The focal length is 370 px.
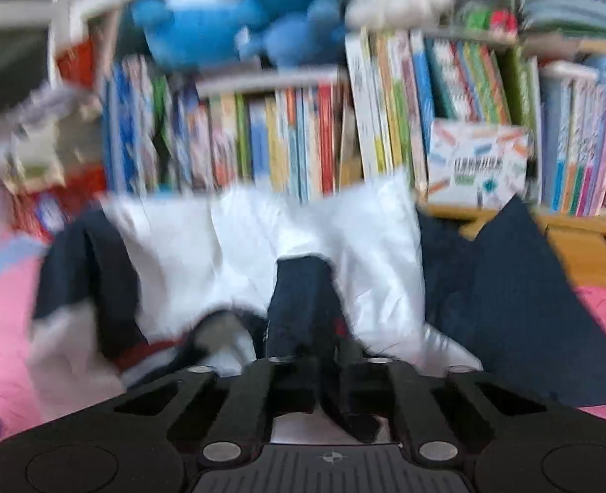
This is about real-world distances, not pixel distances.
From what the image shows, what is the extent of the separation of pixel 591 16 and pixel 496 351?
18.22 inches

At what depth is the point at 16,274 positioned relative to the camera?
1.552 ft

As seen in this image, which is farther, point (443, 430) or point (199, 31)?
point (199, 31)

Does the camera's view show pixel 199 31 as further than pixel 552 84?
Yes

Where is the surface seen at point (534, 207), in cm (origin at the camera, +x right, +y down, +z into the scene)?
(27.3, -4.9, 37.3)

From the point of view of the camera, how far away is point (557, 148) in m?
0.35

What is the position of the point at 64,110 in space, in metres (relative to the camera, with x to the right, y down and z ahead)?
(-0.382, -0.215, 0.467)

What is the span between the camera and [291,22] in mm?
415

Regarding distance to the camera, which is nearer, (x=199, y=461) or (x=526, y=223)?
(x=199, y=461)

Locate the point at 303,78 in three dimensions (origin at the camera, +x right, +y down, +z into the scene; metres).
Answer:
(-0.002, -0.204, 0.417)

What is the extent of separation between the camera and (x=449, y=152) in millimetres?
378

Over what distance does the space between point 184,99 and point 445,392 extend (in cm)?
50.8

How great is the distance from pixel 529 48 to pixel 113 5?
82.9 cm

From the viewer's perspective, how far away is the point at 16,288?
425 millimetres

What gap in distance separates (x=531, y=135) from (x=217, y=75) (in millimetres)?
417

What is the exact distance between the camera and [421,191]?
42.2 centimetres

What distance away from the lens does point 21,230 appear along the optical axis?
0.63 meters

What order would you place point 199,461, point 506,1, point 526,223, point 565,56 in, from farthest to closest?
point 506,1
point 565,56
point 526,223
point 199,461

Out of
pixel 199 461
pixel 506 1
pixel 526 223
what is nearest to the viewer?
pixel 199 461

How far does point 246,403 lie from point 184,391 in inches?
0.60

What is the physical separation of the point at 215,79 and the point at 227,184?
151 millimetres

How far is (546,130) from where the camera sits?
0.36 meters

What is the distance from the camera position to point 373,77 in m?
0.43
